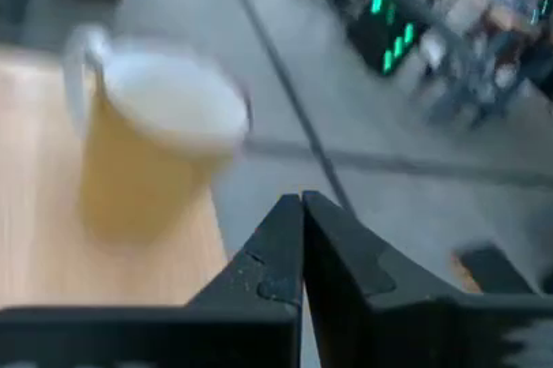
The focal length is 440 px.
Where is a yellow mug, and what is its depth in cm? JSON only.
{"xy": [162, 124], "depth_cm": 23.9}
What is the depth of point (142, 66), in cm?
26.1
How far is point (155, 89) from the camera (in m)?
0.253
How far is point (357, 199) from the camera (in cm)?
213.0
